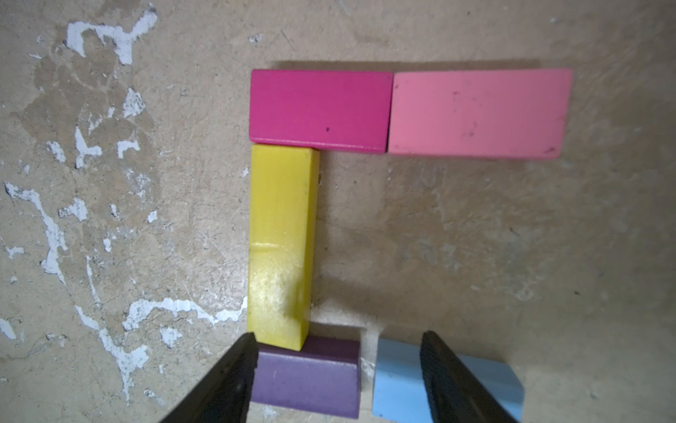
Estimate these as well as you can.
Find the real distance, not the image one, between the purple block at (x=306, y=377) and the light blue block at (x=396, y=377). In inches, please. Around 1.7 in
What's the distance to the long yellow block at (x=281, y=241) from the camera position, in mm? Around 109 mm
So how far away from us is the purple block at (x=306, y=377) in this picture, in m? Around 0.114 m
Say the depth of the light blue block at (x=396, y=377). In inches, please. Around 4.2 in
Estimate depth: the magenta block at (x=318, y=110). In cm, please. Around 9.8 cm
